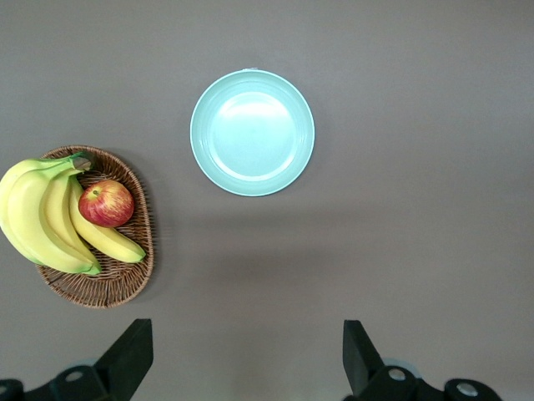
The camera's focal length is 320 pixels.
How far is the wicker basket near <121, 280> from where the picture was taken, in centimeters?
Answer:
57.3
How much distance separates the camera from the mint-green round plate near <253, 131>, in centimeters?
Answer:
52.9
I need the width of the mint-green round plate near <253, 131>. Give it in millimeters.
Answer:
196
